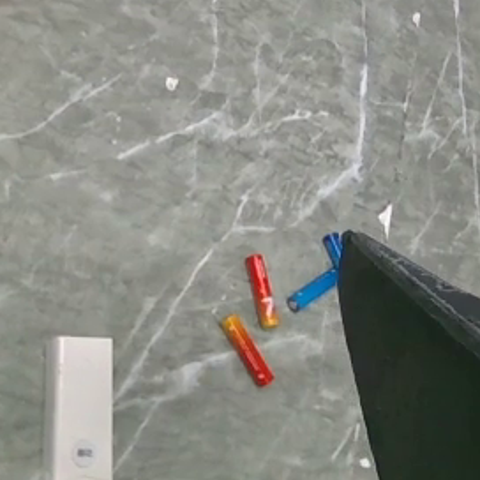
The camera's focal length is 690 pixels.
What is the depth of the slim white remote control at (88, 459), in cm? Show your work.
Real size ~ 3.0 cm
Edges: (46, 459), (112, 459)
Size in the image = 112 - 46 = 66 px
Distance = focal length * real size / size in the image = 690 * 3.0 / 66 = 31.4 cm
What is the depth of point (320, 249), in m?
0.446
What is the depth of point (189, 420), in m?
0.370
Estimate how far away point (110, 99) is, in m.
0.426
